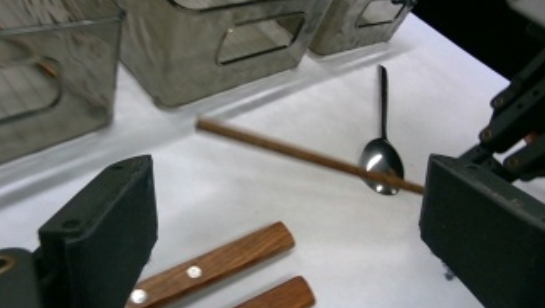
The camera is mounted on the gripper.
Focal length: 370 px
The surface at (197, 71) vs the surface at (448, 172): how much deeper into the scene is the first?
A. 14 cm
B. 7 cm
A
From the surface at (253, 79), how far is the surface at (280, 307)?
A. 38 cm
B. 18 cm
B
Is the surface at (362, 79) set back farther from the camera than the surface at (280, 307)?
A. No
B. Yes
B
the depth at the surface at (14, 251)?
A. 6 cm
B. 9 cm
A
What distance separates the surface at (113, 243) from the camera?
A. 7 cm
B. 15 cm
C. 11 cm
A
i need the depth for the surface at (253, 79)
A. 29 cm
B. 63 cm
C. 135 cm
A
